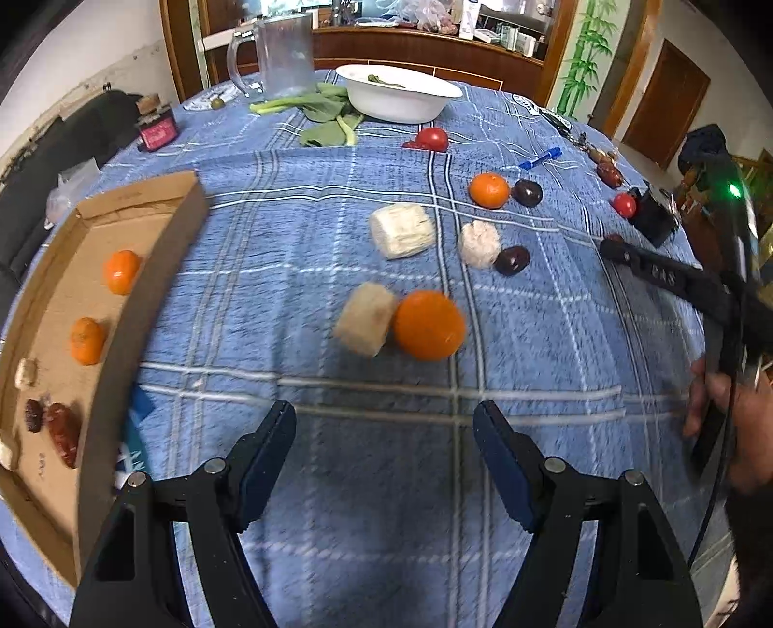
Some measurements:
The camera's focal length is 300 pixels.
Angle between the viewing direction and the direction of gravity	30 degrees
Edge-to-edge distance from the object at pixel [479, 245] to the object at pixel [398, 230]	20 mm
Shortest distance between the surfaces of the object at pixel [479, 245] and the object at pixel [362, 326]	65 mm
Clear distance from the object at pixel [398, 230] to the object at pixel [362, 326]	32 mm
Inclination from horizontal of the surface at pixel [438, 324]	19 degrees
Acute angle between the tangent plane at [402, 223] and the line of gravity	70 degrees
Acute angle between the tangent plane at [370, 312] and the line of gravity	87 degrees
